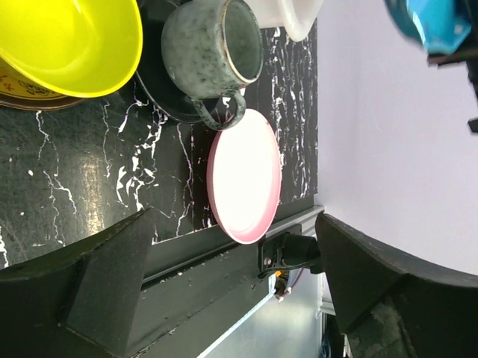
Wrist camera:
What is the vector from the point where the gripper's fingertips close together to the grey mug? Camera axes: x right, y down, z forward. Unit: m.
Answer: (-0.023, -0.143, 0.106)
